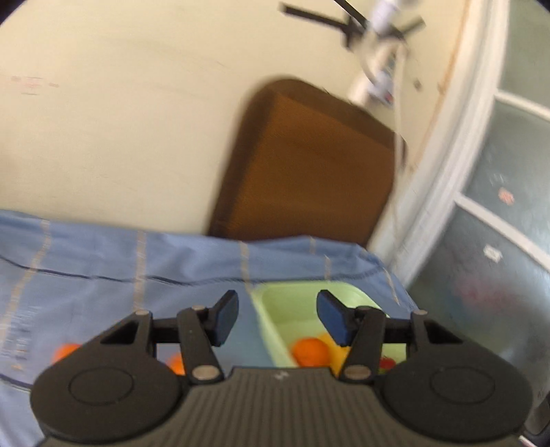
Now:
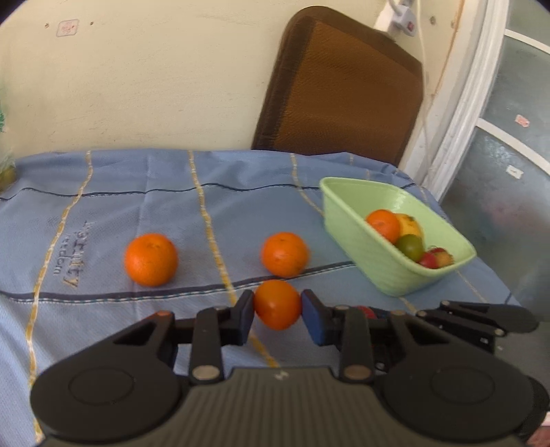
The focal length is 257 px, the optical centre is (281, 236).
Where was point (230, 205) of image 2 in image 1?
[166, 305]
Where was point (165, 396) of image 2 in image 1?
on the gripper
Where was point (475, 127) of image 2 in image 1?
[454, 203]
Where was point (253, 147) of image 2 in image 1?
[205, 232]
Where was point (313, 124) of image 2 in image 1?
[271, 209]
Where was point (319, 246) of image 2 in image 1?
[248, 360]
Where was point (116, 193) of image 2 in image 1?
[63, 274]
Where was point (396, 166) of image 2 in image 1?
[365, 245]
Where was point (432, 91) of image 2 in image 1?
[411, 164]
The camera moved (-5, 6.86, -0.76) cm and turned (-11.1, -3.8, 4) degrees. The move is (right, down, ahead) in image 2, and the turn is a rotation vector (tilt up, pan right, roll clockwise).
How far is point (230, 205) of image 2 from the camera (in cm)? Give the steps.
Same point in image 1: (166, 305)
Lens distortion: too large to triangulate
Estimated depth ≈ 28.5 cm
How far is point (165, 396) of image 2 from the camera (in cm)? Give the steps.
Same point in image 1: it moves with the camera, so can't triangulate
Estimated depth ≈ 4.7 cm
